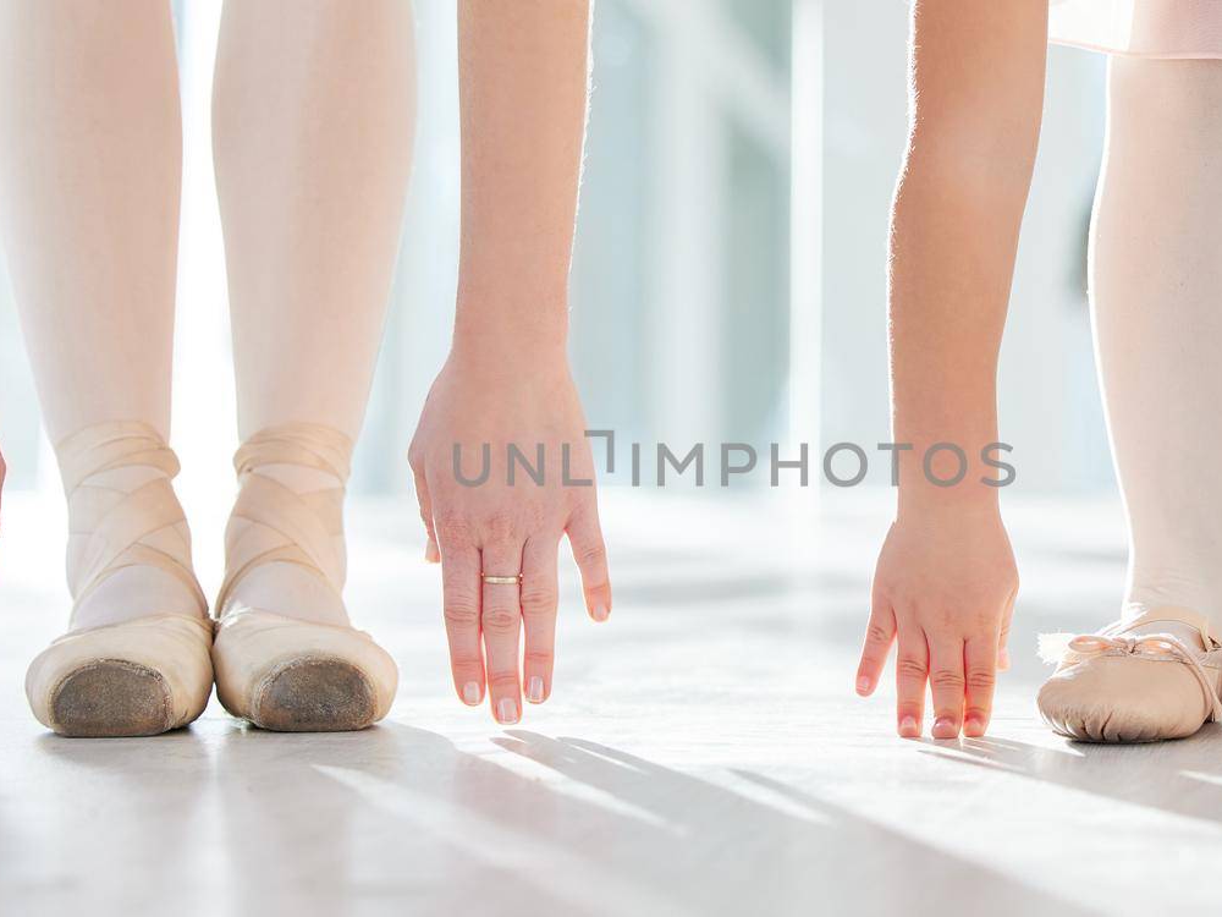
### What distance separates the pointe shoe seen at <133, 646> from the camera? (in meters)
1.20 metres

